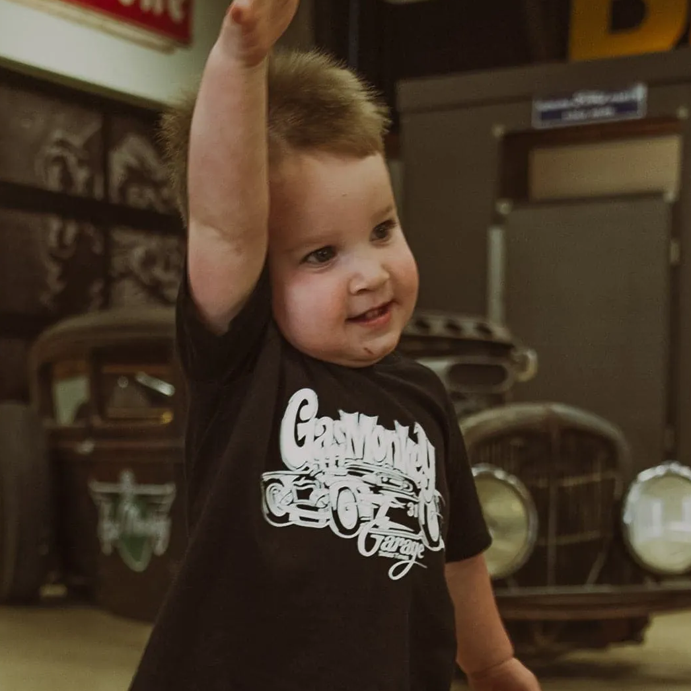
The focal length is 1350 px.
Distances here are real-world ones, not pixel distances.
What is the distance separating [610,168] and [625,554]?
3433 millimetres

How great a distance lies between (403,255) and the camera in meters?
1.26

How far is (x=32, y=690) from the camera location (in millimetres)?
3650

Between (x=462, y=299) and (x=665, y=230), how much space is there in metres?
1.08

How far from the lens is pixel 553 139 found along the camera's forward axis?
272 inches

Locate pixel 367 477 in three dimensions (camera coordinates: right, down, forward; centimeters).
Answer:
(2, 12, 121)

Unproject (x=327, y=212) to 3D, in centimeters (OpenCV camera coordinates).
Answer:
(-2, -12, 120)

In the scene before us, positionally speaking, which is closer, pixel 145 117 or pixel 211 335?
pixel 211 335

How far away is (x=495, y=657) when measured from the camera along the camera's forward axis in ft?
4.70

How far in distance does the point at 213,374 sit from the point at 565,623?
2.78 m

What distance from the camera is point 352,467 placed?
3.96 ft

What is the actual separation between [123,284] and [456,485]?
6.91 m

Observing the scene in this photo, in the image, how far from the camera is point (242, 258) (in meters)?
1.14

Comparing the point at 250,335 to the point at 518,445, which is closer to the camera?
the point at 250,335

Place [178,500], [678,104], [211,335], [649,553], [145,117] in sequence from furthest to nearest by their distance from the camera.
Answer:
[145,117] > [678,104] > [178,500] > [649,553] > [211,335]

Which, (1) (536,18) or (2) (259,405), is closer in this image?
(2) (259,405)

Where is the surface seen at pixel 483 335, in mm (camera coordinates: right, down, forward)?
(420, -31, 4104)

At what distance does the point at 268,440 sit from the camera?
120 centimetres

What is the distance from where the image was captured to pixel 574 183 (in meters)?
6.84

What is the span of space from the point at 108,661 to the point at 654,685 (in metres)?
1.63

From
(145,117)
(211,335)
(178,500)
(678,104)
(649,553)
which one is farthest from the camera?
(145,117)

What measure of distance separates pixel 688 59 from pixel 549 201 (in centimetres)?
92

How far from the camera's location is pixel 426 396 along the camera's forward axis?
4.30 ft
